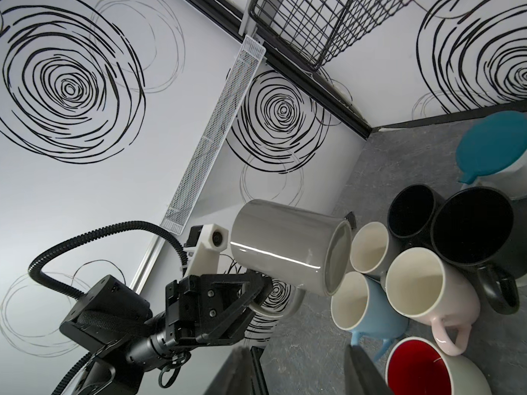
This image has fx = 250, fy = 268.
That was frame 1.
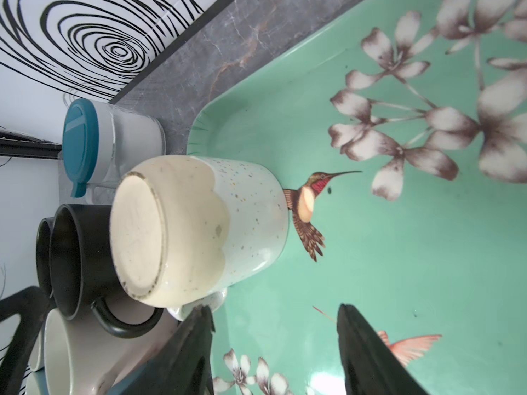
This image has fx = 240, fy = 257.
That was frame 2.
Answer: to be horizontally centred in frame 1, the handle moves left.
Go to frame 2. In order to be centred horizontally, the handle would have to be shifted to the right.
